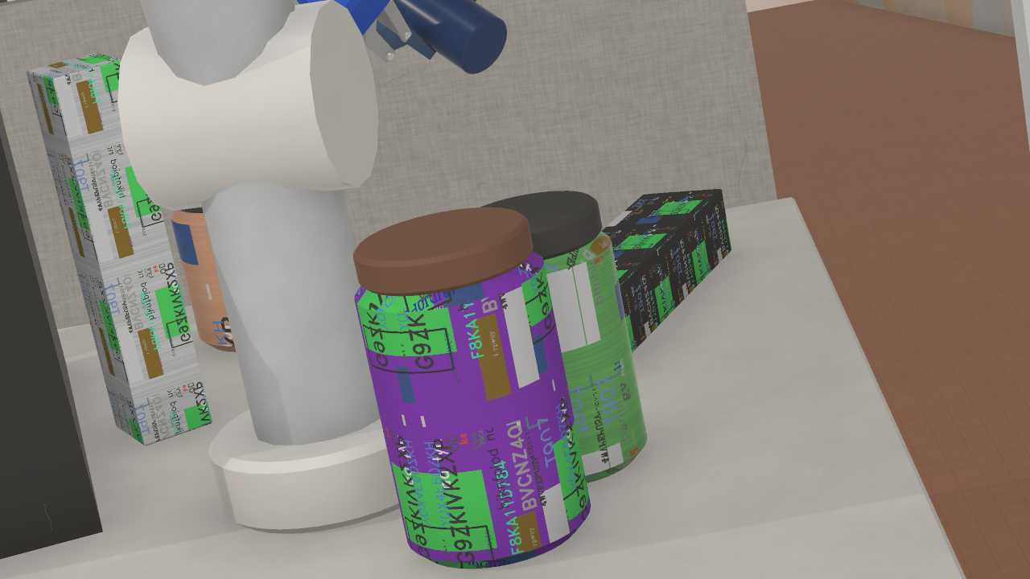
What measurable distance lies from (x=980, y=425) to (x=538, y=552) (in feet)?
6.466

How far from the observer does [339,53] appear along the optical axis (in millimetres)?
998

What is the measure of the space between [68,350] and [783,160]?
2984 millimetres

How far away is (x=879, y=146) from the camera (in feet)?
13.804

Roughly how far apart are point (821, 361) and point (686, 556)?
0.714 feet

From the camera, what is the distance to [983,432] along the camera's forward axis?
110.37 inches

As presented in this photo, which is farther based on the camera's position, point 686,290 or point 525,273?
point 686,290

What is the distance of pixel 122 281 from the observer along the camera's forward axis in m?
1.153

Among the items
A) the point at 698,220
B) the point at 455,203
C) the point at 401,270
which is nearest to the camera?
the point at 401,270

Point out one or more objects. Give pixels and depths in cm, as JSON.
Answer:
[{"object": "jar", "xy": [471, 387], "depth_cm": 91.3}]

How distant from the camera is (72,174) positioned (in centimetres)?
113.8

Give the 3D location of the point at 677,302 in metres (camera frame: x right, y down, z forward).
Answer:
(0.088, 0.007, 1.230)

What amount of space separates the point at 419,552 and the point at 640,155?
2.636 feet

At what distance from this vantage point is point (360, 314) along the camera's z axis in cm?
93.0

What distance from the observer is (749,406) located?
106.5 cm

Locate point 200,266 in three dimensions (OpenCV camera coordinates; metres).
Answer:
(-0.178, -0.013, 1.288)

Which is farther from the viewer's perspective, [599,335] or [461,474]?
[599,335]

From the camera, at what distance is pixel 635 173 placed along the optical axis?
1.720 m
